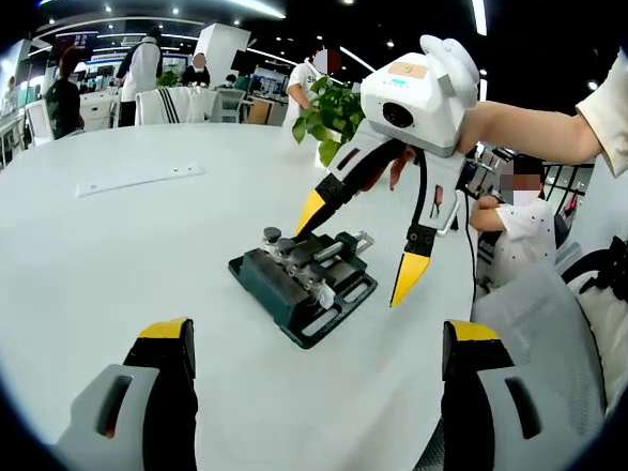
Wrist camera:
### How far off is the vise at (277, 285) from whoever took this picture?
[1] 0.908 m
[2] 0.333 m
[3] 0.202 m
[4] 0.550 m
[3]

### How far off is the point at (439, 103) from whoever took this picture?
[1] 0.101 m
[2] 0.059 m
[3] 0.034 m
[1]

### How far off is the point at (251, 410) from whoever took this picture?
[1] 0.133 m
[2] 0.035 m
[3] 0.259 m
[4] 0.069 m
[1]

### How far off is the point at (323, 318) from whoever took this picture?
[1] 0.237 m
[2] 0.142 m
[1]

